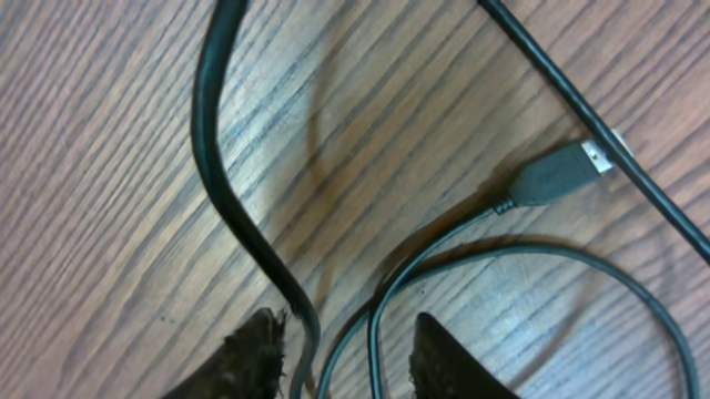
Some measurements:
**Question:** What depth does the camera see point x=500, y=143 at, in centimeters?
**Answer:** Looks like 13.6 cm.

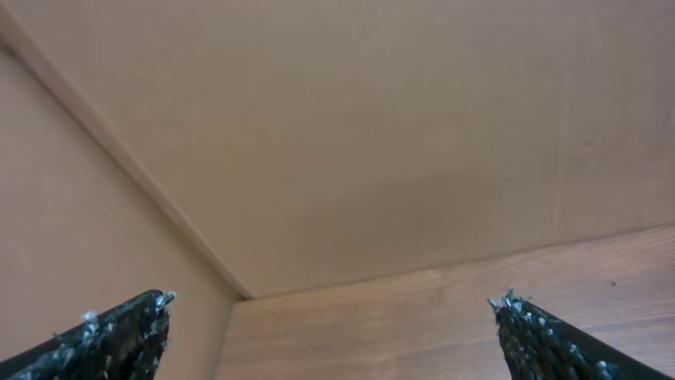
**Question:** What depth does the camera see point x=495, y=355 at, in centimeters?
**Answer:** Looks like 57.0 cm.

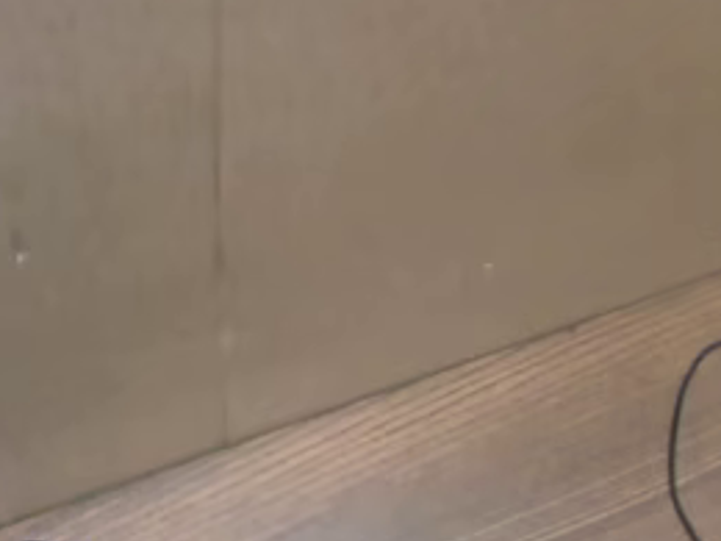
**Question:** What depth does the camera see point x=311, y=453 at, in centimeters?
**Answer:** Looks like 66.8 cm.

